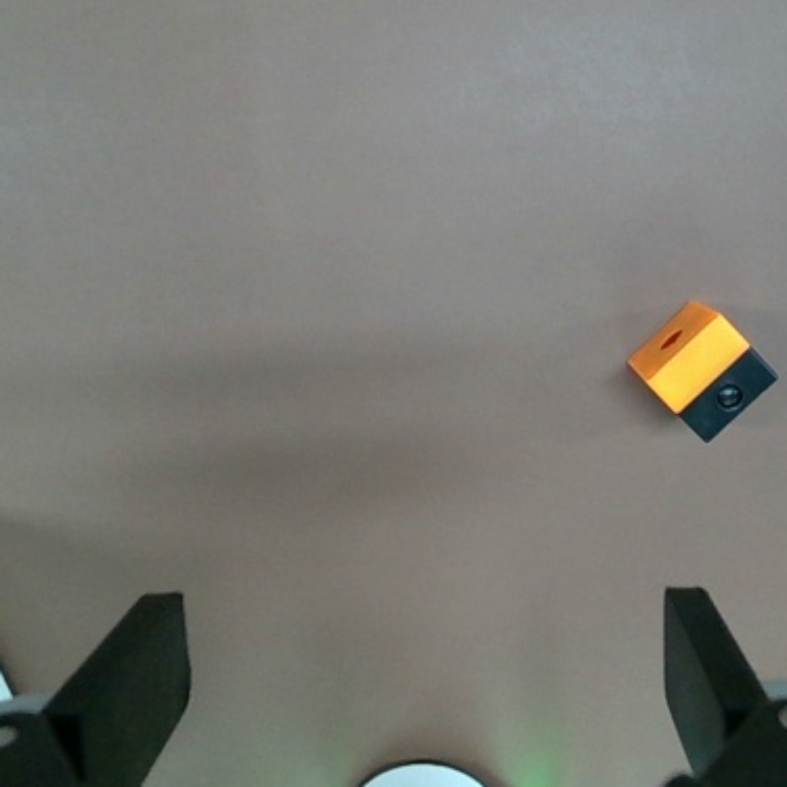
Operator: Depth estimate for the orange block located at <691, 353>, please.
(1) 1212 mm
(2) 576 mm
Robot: 2
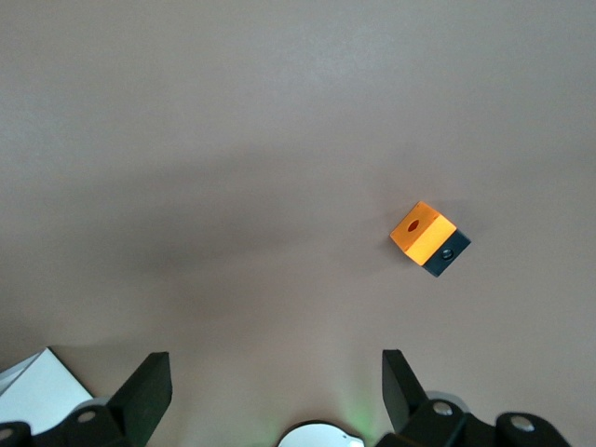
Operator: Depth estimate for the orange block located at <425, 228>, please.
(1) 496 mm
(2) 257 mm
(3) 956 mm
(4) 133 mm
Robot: 1
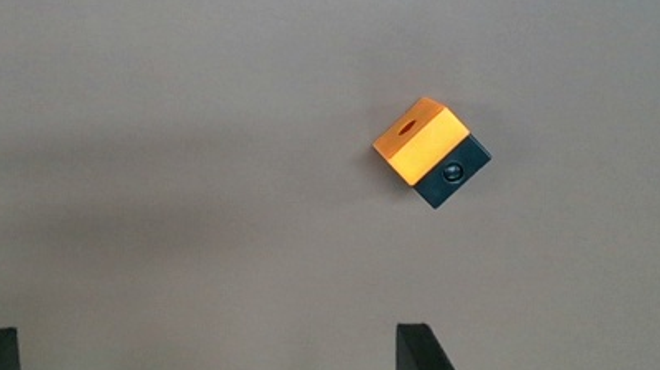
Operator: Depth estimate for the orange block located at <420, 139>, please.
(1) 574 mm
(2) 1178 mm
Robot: 1
